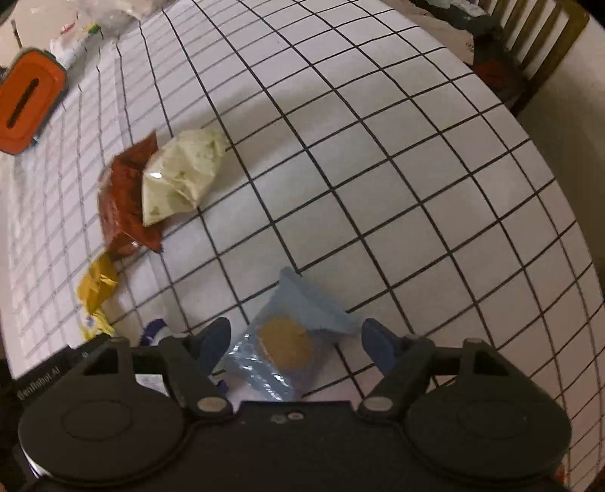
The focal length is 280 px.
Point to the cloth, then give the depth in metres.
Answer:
[416,170], 0.176 metres

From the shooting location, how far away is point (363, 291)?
0.573 ft

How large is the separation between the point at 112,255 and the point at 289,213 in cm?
16.5

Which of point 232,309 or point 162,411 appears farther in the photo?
point 232,309

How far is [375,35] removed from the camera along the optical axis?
0.196m

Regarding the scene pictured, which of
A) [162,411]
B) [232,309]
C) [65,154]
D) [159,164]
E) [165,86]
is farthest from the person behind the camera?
[65,154]

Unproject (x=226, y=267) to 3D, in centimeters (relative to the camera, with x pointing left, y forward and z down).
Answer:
(5.1, 19.8, 0.6)

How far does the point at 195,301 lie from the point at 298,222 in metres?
0.096

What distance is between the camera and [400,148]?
180 millimetres

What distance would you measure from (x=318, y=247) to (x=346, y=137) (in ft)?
0.276

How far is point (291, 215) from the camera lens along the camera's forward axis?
0.629 feet

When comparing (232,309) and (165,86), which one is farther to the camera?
(165,86)

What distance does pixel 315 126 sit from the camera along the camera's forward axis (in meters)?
0.196

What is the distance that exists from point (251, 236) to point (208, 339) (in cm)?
10.0

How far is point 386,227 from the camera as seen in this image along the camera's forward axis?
17.6 cm

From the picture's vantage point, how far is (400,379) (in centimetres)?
6.6

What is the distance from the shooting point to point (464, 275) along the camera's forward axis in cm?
16.1

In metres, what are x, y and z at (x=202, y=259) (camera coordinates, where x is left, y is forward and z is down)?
(0.071, 0.203, 0.001)
